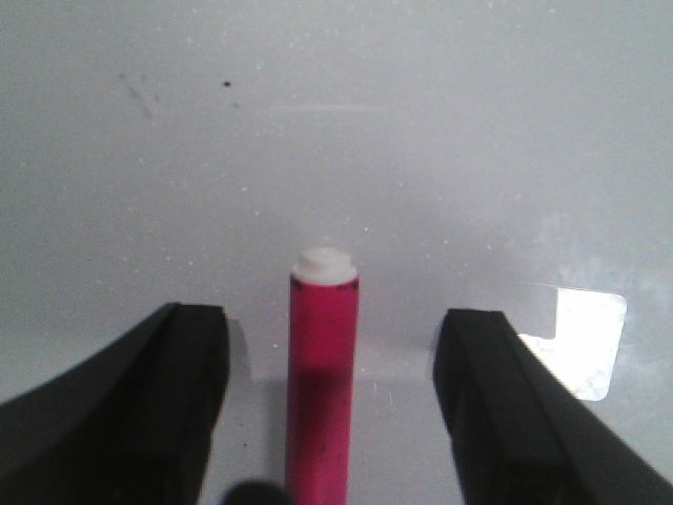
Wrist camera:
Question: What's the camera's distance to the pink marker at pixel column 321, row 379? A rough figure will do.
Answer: About 121mm.

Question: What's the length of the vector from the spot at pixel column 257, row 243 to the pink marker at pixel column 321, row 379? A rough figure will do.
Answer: The distance is about 36mm.

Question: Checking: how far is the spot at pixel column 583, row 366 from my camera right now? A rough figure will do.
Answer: Depth: 128mm.

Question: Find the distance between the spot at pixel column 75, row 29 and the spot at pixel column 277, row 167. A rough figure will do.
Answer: I'd say 56mm.

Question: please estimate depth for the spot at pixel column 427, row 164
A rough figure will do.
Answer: About 122mm from the camera.

